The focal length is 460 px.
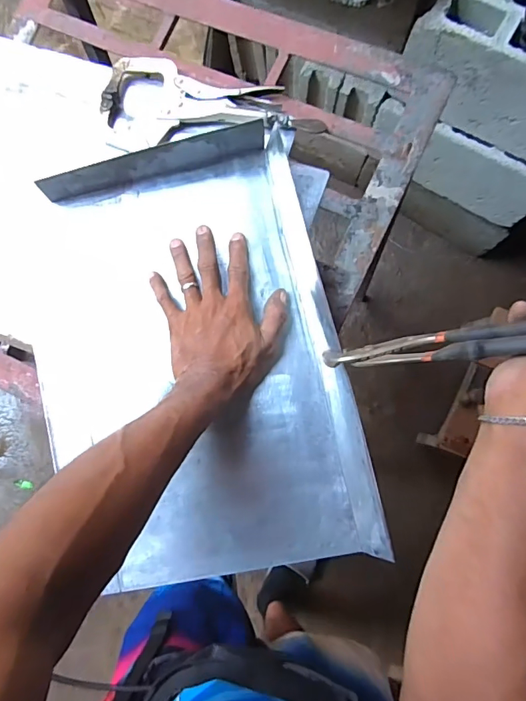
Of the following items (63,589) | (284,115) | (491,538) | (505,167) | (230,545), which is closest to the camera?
(63,589)

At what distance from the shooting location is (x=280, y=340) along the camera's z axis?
496 millimetres

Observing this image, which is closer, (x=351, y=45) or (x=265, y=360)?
(x=265, y=360)

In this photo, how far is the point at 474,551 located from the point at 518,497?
0.152 feet

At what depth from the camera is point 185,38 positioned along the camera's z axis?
1.185 meters

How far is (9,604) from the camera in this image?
0.713 ft

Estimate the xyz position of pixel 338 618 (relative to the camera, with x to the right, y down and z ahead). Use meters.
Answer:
(0.197, 0.729, 1.254)

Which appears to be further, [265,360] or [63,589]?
[265,360]

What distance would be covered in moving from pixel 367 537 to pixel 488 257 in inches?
48.33

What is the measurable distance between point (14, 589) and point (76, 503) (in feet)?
0.198

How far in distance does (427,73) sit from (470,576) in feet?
1.671

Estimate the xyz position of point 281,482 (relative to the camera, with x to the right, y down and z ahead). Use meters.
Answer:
(0.017, 0.142, 0.490)

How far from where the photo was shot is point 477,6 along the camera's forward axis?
0.847 meters

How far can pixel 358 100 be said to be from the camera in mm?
1084

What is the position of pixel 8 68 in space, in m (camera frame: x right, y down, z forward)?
(-0.320, -0.353, 0.554)

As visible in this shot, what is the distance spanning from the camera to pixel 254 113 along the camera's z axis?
0.529 meters

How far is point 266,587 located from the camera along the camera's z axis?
1263mm

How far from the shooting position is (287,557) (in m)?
0.477

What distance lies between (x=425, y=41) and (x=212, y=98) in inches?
21.11

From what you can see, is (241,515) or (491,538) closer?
(491,538)

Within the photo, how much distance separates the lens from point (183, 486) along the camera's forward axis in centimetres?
48.8

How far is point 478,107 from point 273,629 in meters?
1.190

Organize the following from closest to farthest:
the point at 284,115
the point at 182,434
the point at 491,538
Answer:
the point at 491,538, the point at 182,434, the point at 284,115
